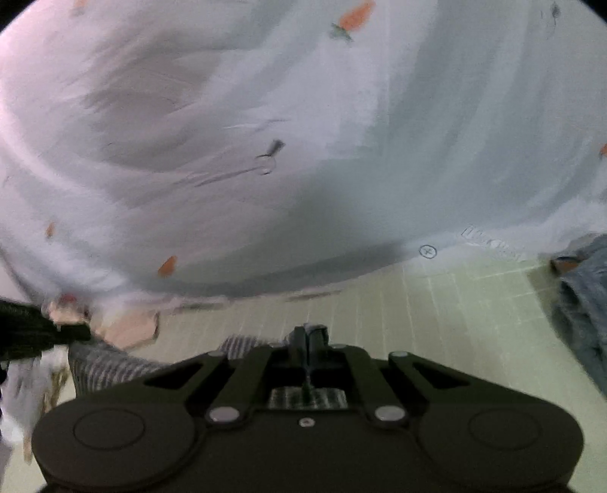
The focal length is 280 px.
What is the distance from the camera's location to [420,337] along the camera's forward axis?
0.34 m

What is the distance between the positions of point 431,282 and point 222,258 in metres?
0.34

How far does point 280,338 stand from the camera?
419 mm

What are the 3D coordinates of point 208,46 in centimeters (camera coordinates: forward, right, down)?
(25.5, -12.4, -26.4)

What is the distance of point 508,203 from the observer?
359 millimetres

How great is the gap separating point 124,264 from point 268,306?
31.2 cm

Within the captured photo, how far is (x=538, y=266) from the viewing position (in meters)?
0.35

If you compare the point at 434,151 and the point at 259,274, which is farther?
the point at 259,274

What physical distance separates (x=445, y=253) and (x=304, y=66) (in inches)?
13.83

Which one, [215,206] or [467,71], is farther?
[215,206]

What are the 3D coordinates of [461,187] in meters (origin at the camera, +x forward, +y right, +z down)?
(0.351, 0.217, -0.105)

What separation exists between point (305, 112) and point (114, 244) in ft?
1.42

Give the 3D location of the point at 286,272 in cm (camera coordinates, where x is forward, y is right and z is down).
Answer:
(46.7, -3.7, 2.0)

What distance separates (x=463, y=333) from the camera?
32.2 centimetres

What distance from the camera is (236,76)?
0.926 ft

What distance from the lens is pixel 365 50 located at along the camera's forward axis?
251 mm

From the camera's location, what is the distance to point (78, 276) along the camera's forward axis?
0.57 metres

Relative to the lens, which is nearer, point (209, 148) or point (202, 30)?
point (202, 30)

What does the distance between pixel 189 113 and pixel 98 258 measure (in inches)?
15.42

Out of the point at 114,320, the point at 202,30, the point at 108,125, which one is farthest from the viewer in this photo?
the point at 114,320

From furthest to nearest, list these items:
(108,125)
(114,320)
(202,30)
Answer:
(114,320), (108,125), (202,30)

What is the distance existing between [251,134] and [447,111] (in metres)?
0.25

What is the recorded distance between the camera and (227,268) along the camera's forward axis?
46.3cm
